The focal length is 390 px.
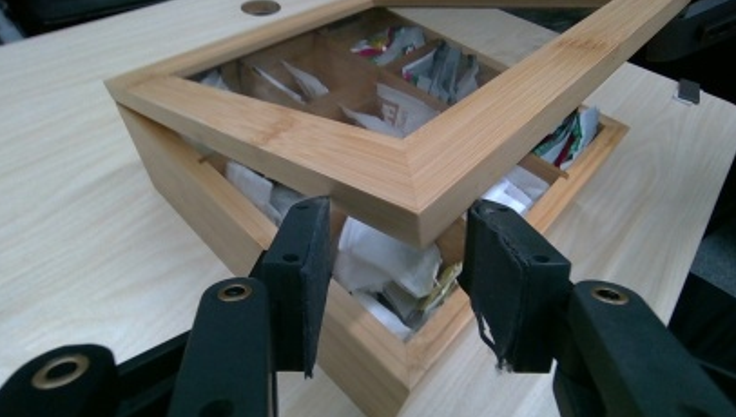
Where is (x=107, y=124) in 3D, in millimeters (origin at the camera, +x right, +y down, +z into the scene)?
(-220, -71, 330)

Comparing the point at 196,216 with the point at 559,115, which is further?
the point at 196,216

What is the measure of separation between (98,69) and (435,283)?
0.39m

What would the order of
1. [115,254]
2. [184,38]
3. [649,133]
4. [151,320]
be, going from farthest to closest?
[184,38] > [649,133] > [115,254] > [151,320]

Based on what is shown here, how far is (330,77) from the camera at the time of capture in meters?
0.29

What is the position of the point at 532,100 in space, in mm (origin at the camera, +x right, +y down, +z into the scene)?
(49, -32, 118)

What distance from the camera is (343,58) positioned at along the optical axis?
287 mm

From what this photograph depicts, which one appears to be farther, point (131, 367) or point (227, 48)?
point (227, 48)

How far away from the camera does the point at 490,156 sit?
0.10 meters

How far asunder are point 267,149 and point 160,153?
12.4 centimetres

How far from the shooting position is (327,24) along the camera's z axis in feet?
1.01

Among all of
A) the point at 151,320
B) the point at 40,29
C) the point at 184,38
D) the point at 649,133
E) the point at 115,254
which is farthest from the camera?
the point at 40,29

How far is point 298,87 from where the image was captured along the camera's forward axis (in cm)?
27.7

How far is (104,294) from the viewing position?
23.0 centimetres

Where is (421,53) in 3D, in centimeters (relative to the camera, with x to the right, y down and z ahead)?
(3.9, -11.4, 28.9)

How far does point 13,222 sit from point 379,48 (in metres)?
0.29

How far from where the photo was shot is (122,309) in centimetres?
22.5

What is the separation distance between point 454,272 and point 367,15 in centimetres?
24.7

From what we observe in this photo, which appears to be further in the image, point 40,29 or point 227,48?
point 40,29

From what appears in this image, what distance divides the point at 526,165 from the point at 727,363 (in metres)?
0.24

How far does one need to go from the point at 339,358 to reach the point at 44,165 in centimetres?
27.7

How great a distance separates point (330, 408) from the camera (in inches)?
7.87

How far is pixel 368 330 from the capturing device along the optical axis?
0.500 ft
